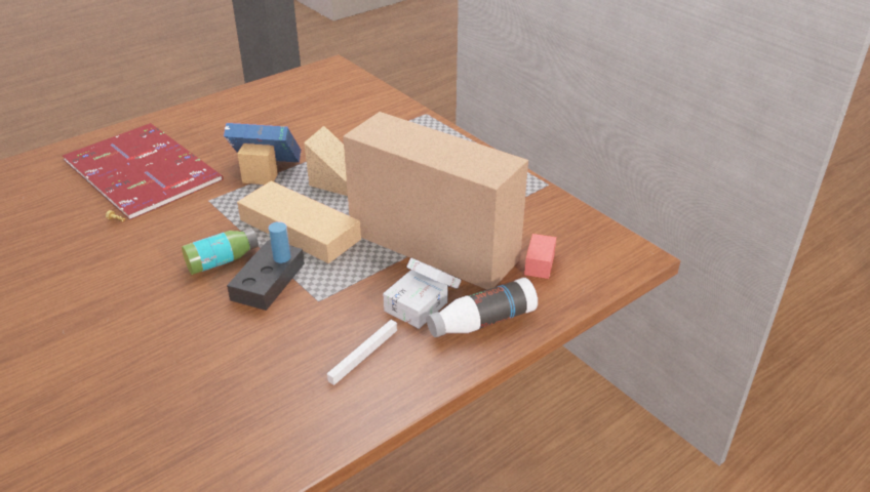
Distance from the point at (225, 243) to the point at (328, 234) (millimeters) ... 147
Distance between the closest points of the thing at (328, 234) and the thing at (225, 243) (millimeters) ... 31
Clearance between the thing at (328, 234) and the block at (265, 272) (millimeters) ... 21
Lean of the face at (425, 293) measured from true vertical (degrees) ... 90
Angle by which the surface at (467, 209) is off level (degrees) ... 90
